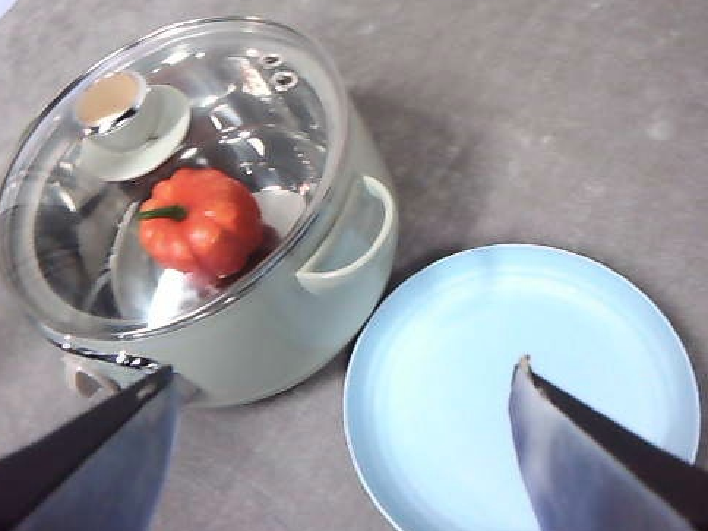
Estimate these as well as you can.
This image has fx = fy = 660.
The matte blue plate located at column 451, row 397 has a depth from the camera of 42.0 centimetres.
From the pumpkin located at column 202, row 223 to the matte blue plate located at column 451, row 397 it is 19.1 centimetres.
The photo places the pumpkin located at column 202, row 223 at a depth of 41.0 centimetres.
